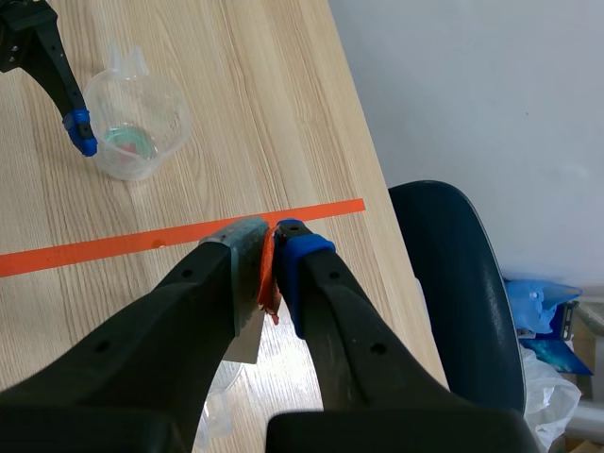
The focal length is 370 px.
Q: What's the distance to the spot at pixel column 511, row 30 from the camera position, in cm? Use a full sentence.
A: In this image, the depth of the spot at pixel column 511, row 30 is roughly 82.5 cm.
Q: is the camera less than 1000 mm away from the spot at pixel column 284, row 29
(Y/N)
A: Y
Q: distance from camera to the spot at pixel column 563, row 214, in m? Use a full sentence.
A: The spot at pixel column 563, row 214 sits 1.326 m from the camera.
